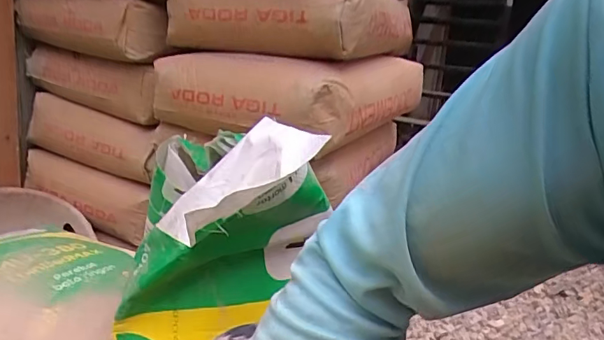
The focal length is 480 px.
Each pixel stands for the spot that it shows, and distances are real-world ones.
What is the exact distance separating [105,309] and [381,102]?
2.132 ft

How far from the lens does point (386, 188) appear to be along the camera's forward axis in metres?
0.293

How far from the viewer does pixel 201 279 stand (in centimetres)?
48.3

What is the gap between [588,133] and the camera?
8.31 inches

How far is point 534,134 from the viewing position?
0.749 ft

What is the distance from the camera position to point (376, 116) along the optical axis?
100.1 centimetres

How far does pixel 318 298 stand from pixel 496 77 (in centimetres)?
16.1

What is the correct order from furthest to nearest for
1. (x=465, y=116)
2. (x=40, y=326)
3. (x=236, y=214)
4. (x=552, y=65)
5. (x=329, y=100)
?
1. (x=329, y=100)
2. (x=40, y=326)
3. (x=236, y=214)
4. (x=465, y=116)
5. (x=552, y=65)

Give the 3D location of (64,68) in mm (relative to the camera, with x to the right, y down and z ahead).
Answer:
(-556, -238, 1121)

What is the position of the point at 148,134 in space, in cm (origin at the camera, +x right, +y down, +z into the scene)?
(-32.9, -7.6, 102.8)

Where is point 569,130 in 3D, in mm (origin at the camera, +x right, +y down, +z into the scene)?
(121, -18, 216)

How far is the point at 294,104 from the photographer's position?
808mm

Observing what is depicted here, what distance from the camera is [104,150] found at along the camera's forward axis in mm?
1103

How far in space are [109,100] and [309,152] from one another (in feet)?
2.749

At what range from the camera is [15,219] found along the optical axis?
107.8 centimetres

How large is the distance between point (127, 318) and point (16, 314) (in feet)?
0.667

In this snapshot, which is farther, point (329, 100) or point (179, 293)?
point (329, 100)

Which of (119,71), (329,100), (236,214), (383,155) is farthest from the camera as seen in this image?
(383,155)

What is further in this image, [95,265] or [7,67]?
[7,67]

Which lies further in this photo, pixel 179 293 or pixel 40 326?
pixel 40 326

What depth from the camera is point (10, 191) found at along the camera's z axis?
1.093m

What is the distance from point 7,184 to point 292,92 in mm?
787

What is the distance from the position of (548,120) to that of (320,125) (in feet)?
1.960
